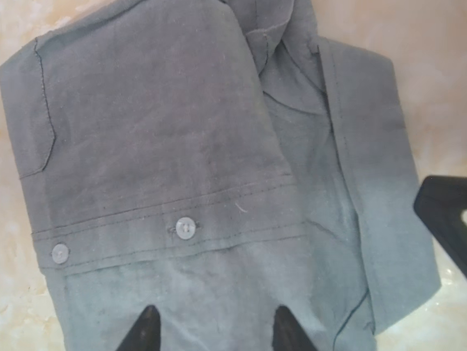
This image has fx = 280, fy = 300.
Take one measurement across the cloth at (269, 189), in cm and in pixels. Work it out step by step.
Actual span: about 24.5 cm
Edges: (33, 243), (411, 157)
Span in the image = sqrt((411 - 33)^2 + (243 - 157)^2) = 388 px
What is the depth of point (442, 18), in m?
0.158
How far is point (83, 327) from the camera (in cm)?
17.3
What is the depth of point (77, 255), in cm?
17.3
